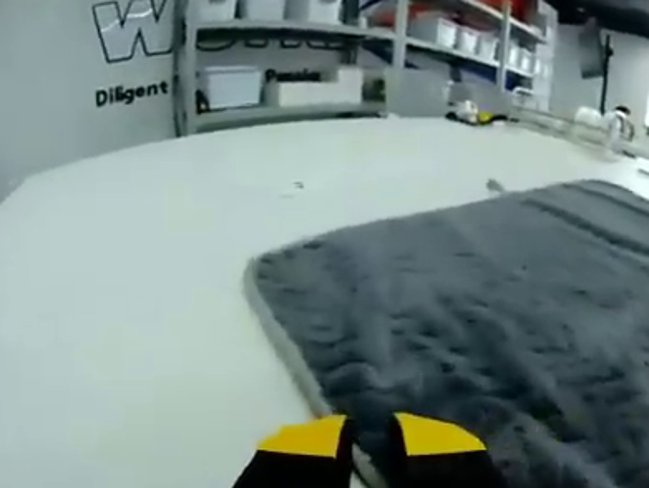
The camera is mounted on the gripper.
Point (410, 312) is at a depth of 19 cm.
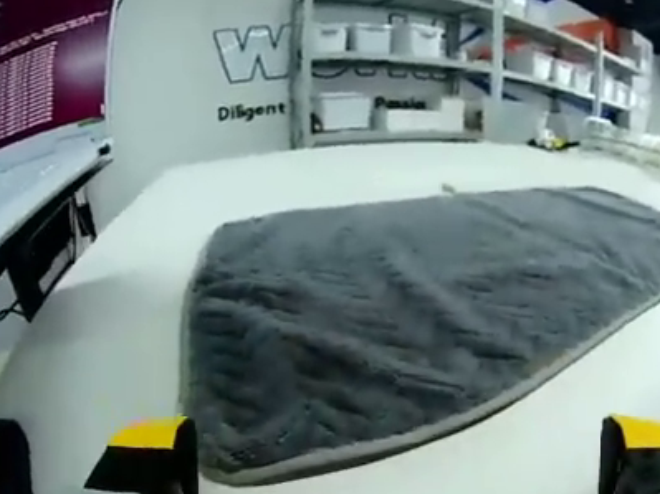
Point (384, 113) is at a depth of 249 cm.
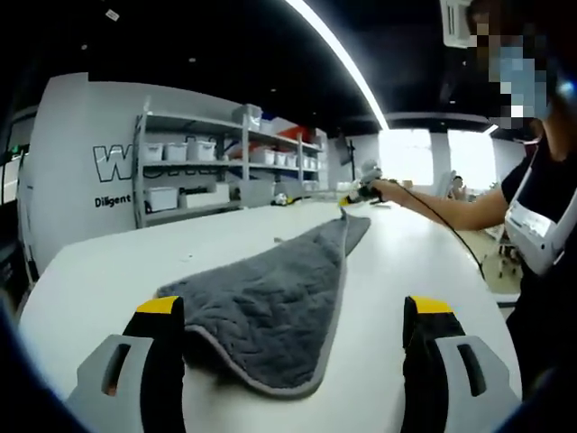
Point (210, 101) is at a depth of 266 cm.
